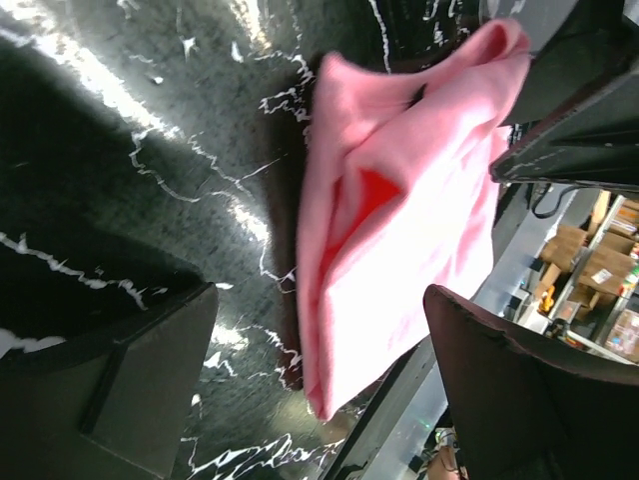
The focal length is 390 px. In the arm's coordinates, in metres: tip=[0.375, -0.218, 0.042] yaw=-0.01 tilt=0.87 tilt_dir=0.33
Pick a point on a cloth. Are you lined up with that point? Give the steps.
Cloth: pixel (397, 205)
Spot straight below the gripper: (260, 259)
Gap right in the picture ≈ 0.047 m
Gap up in the picture ≈ 0.021 m
Picture right, in the arm's axes = (cos(yaw), sin(yaw)) = (cos(-0.01), sin(-0.01)) = (1.000, -0.010)
Picture up, in the arm's axes = (-sin(yaw), cos(yaw)) = (0.010, 1.000)
Move = gap right · picture right + gap up · picture up = 0.047 · (1.000, -0.010) + 0.021 · (0.010, 1.000) = (0.047, 0.021) m
Target = tip + move = (0.375, -0.218) + (0.047, 0.021) = (0.422, -0.197) m
Length of the move = √(0.047² + 0.021²) = 0.051 m
Lined up (within 0.02 m)? 0.051 ≥ 0.02, so no
